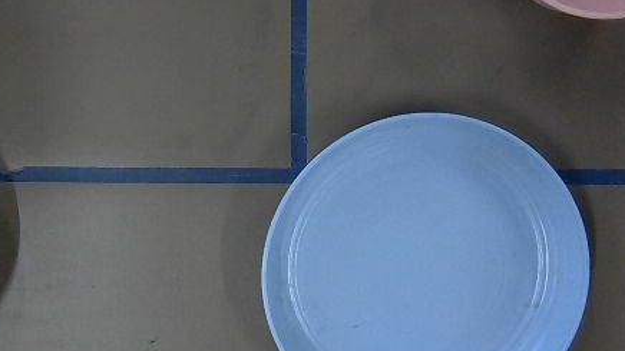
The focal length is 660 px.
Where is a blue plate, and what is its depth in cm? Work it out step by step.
Position in the image: (426, 265)
Edge pixels: (263, 272), (588, 272)
Size in pixels = 588 - 263 = 325 px
True size: about 20.1 cm
Distance = focal length * true size / size in pixels = 660 * 20.1 / 325 = 40.8 cm
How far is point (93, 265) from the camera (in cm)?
42.9
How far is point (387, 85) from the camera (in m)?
0.42
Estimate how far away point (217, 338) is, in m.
0.43
